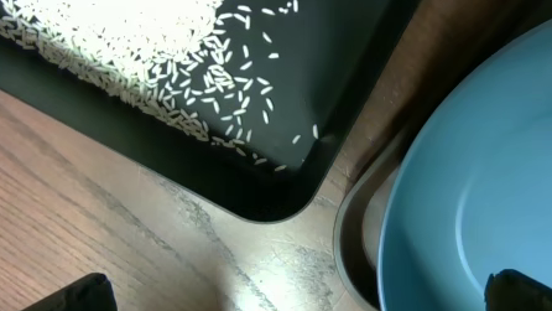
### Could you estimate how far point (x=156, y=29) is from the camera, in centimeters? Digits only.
20.3

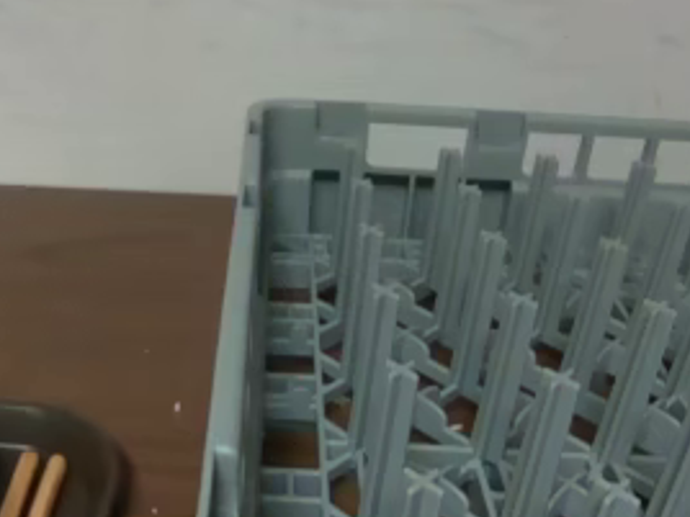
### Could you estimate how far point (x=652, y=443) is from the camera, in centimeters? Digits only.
37.5

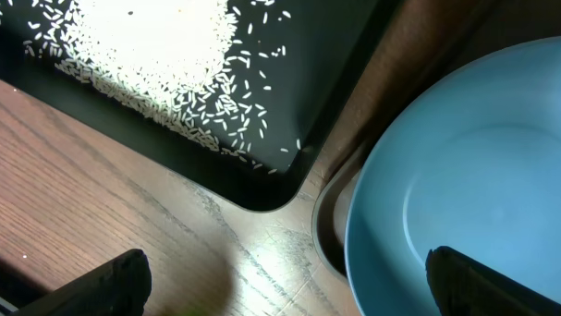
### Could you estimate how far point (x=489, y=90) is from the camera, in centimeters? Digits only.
16.5

